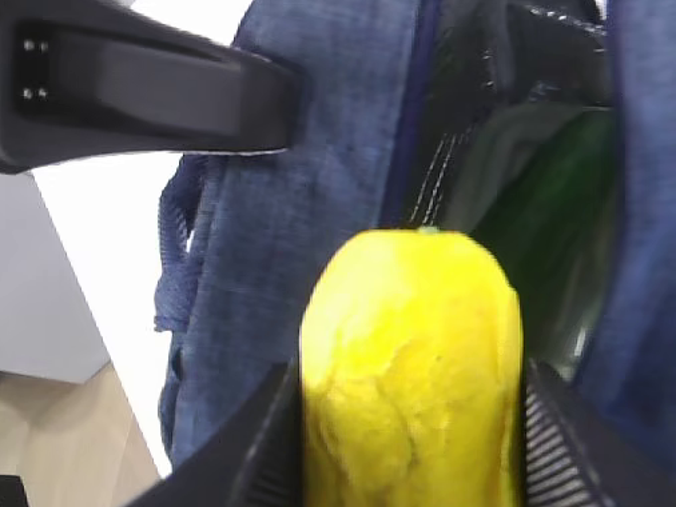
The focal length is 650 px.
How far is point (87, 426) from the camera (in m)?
1.503
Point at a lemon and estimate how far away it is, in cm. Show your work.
Pixel: (412, 415)
Endpoints: (303, 420), (517, 420)
Size in pixels = 517 - 303 = 214 px
True size ~ 3.4 cm
Depth = focal length * true size / size in pixels = 650 * 3.4 / 214 = 10.3 cm
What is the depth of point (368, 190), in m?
0.178
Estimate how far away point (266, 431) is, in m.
0.091
